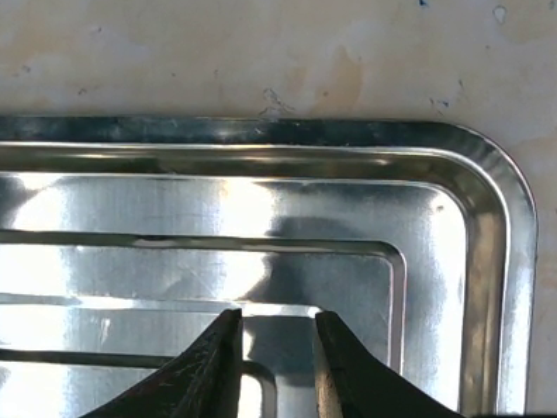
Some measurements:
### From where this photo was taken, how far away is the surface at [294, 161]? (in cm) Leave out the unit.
19.0

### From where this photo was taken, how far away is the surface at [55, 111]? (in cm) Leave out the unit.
20.1

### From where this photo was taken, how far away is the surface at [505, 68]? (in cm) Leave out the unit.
18.7

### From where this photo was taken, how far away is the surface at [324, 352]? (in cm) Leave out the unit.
11.6

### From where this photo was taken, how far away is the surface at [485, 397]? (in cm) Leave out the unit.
18.1

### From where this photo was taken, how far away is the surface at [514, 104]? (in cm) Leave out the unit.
18.7

